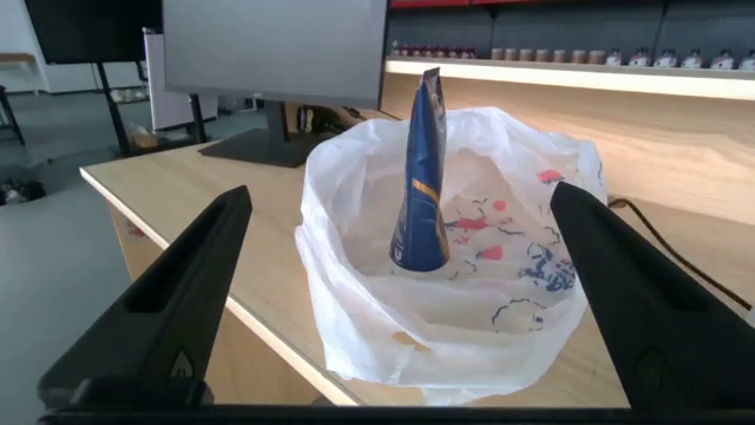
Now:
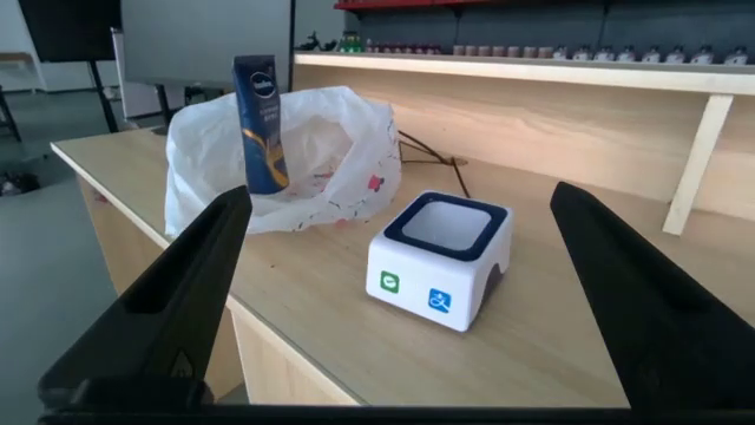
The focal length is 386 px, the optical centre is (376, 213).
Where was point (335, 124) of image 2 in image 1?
[483, 159]
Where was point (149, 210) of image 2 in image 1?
[250, 285]
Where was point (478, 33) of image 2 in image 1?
[516, 35]
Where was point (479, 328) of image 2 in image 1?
out of view
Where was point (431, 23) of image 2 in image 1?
[463, 23]
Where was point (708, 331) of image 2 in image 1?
on the gripper
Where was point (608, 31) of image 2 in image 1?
[665, 33]
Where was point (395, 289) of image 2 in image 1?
out of view
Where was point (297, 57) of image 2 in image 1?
[390, 64]
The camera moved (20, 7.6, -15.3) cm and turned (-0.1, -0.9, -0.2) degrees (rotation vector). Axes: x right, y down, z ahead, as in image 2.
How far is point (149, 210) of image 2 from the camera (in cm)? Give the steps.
In image 1: (250, 285)
Lens distortion: small
Corrected for the turn = (250, 285) rotated by (0.1, 0.9, 0.2) degrees = (256, 284)
Disparity in x = 256 - 149 = 107 px
Pixels from centre = 256 - 376 = -120 px
Depth = (focal length * move right - pixels from centre * move ahead) / disparity = (386 * 20 - (-120) * (-15.3)) / 107 = (7720 - 1836) / 107 = 5884 / 107 = 55.0 cm
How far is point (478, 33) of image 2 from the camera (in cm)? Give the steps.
In image 1: (516, 35)
Lens distortion: small
Corrected for the turn = (516, 35) rotated by (0.1, 0.9, 0.2) degrees = (524, 34)
Disparity in x = 524 - 478 = 46 px
Pixels from centre = 524 - 376 = 148 px
Depth = (focal length * move right - pixels from centre * move ahead) / disparity = (386 * 20 - 148 * (-15.3)) / 46 = (7720 - (-2264.4)) / 46 = 9984.4 / 46 = 217.1 cm
